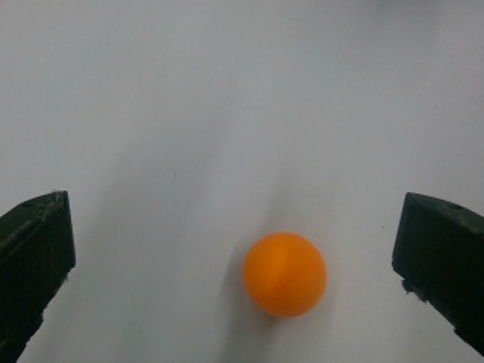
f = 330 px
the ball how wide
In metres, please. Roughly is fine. 0.04 m
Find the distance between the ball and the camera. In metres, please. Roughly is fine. 0.15 m
